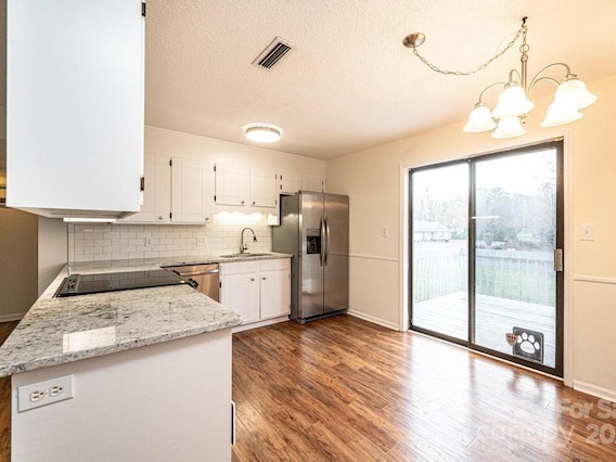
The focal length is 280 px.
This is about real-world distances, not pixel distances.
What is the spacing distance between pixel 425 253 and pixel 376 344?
1.29m

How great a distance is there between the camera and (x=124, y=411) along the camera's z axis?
1056 mm

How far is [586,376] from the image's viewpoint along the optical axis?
2.14 metres

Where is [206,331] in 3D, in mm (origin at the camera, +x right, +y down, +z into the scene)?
(-409, 409, 1161)

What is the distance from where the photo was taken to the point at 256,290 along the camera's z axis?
11.9ft

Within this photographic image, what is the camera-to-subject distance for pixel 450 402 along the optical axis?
2.05 metres

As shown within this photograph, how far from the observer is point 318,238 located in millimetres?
4009

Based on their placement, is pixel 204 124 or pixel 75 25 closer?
pixel 75 25

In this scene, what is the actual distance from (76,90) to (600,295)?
3455 mm

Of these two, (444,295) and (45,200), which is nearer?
(45,200)

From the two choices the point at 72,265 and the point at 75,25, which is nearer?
the point at 75,25

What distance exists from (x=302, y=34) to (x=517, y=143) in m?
2.19

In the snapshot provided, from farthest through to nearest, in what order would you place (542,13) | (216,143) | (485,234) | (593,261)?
(216,143) → (485,234) → (593,261) → (542,13)

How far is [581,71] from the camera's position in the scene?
1993mm

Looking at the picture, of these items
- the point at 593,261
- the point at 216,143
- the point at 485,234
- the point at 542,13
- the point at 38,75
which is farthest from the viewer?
the point at 216,143

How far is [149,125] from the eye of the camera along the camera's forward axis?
3.30 m

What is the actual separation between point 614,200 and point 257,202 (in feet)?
12.0

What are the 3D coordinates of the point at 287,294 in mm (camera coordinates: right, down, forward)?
(-270, 892, 3950)

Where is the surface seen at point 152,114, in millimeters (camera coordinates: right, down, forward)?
(-1608, -1212, 2993)

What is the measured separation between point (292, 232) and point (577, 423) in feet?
10.6

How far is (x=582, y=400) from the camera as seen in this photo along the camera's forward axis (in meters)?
2.03

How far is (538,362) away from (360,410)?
180 cm

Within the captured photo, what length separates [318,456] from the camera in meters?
1.61
